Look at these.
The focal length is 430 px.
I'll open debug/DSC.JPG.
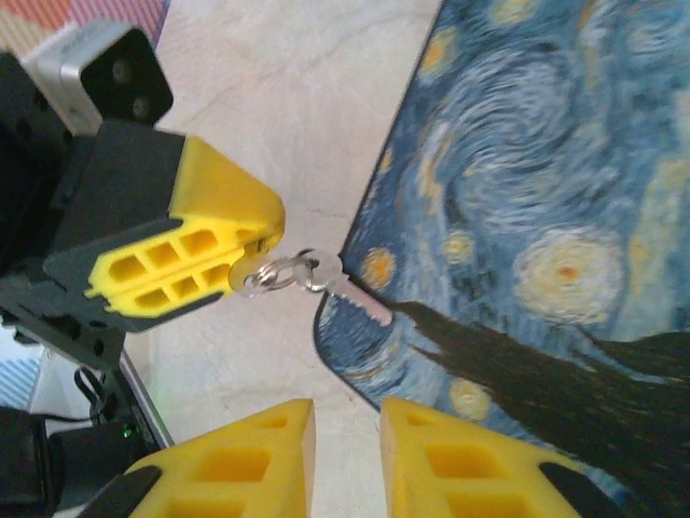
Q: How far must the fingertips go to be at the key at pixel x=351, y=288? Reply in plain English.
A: Around 5.4 centimeters to the key at pixel x=351, y=288.
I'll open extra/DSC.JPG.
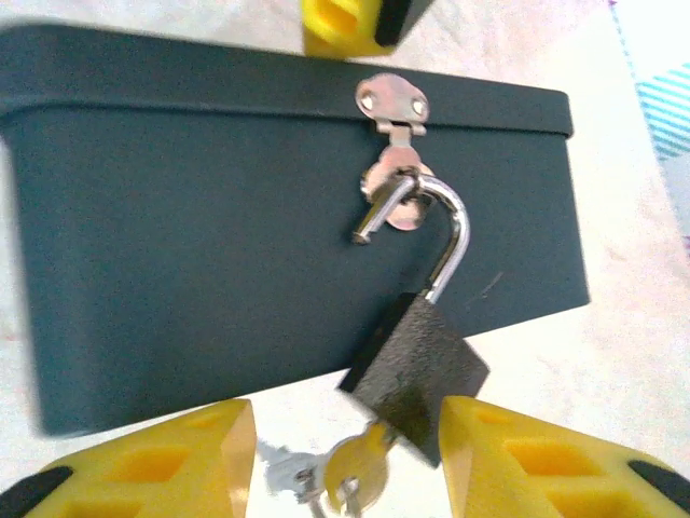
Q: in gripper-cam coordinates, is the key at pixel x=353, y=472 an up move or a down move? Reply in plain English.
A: Down in the wrist-cam view.
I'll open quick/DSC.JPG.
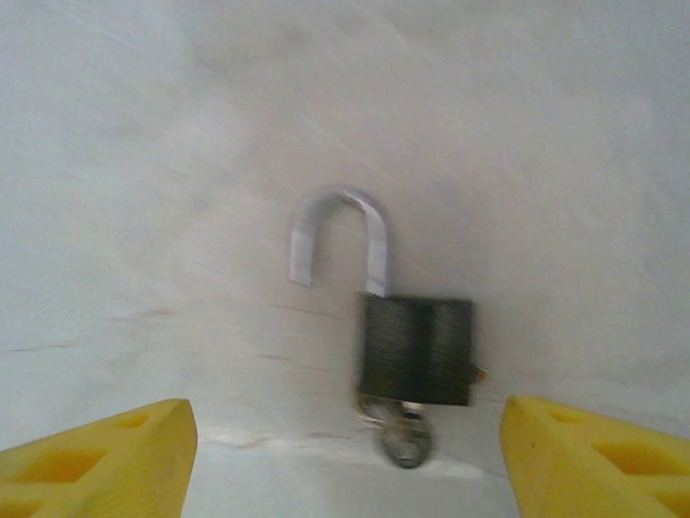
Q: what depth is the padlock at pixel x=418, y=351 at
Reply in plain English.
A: 11.6 centimeters from the camera.
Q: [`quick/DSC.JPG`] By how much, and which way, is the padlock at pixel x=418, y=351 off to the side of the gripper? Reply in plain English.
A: I'd say 2.0 centimeters to the right.
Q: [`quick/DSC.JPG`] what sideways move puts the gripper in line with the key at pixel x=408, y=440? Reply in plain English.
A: About 1.9 centimeters to the right.
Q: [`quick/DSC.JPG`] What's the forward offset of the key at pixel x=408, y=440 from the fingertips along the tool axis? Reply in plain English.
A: Something like 2.1 centimeters.
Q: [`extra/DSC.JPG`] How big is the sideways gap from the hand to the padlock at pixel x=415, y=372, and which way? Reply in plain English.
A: I'd say 1.6 centimeters to the right.
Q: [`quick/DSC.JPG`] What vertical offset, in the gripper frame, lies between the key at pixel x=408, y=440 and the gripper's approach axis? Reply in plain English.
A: Looks like 3.1 centimeters down.
